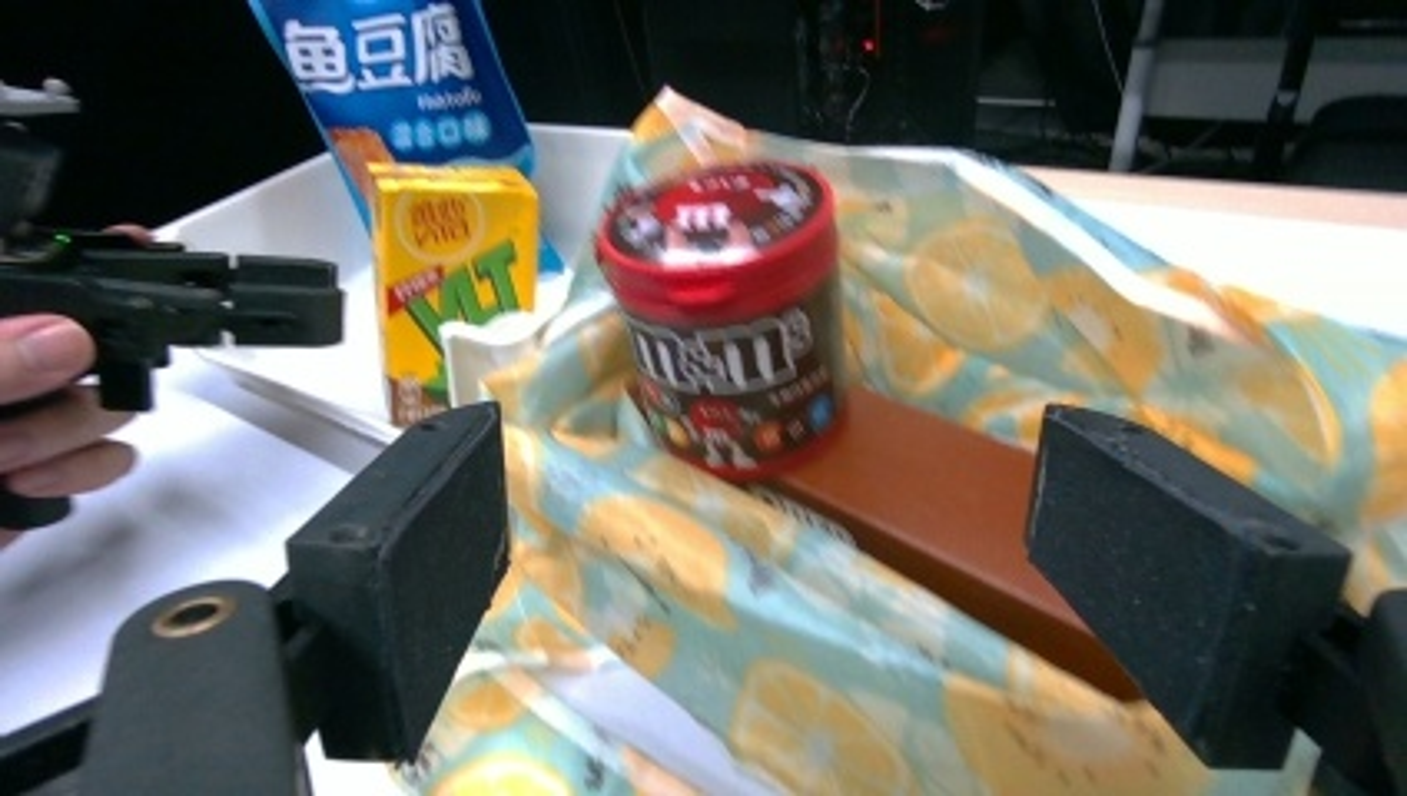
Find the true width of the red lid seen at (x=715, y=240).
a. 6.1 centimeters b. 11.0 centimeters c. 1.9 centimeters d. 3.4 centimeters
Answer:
a
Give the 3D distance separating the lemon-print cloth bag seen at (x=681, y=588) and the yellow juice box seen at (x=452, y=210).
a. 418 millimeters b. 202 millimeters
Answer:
b
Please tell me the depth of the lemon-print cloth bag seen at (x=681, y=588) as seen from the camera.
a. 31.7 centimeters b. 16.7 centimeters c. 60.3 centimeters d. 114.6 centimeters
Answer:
b
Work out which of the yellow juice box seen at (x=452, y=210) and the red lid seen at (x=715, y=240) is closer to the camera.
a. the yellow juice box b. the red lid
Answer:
b
